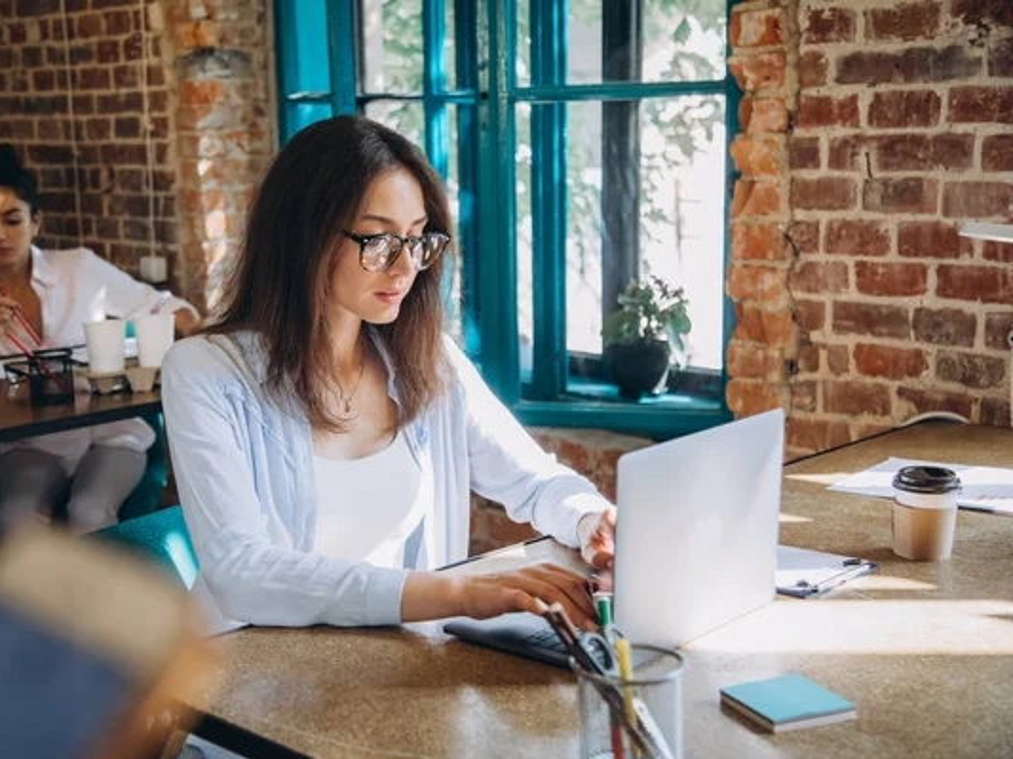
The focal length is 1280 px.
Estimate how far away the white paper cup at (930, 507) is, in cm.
185.8
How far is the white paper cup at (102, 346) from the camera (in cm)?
324.4
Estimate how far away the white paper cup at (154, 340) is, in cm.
330.5
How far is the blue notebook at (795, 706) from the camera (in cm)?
137.7
